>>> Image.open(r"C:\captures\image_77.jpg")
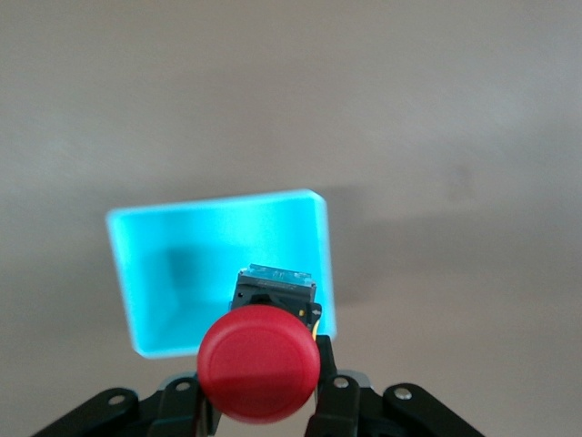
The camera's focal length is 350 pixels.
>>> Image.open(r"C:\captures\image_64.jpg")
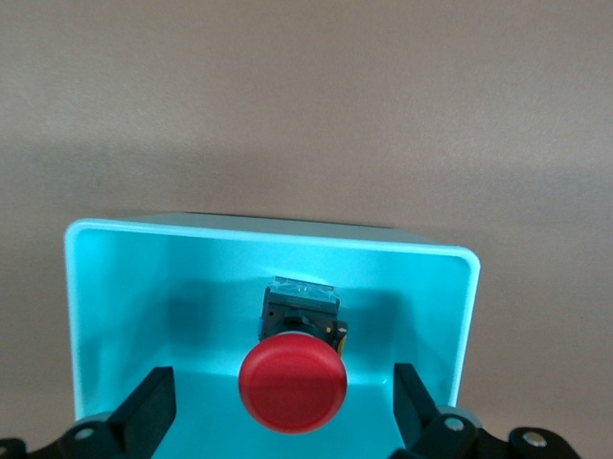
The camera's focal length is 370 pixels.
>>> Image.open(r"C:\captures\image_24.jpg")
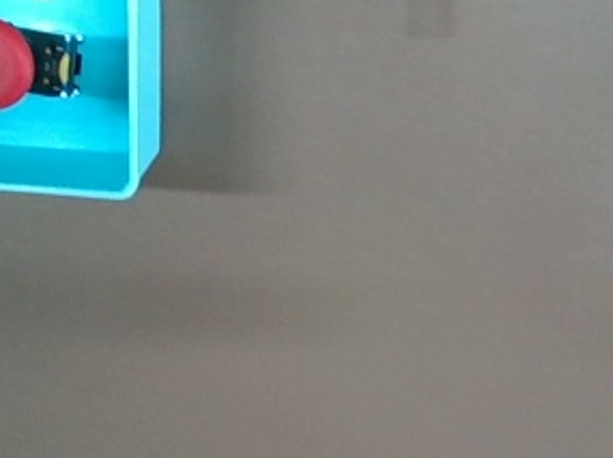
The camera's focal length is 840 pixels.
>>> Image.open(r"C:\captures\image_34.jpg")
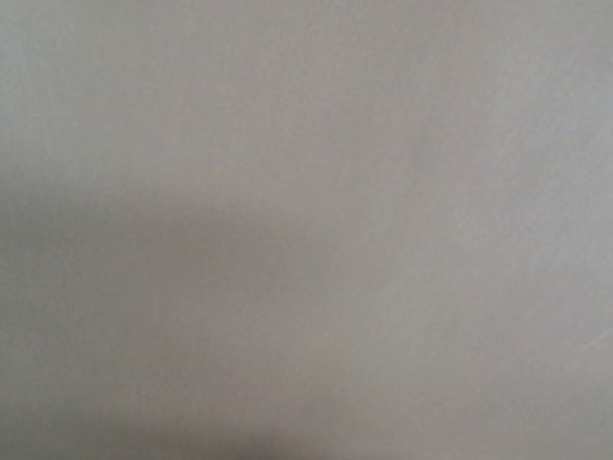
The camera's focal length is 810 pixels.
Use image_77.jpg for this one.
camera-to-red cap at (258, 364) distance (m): 0.109
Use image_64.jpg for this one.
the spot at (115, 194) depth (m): 0.191
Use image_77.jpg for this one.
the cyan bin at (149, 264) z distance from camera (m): 0.282
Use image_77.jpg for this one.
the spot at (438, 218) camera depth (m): 0.310
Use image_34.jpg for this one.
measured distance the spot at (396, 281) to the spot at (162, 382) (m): 0.069
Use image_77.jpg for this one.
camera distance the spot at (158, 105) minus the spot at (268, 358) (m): 0.177
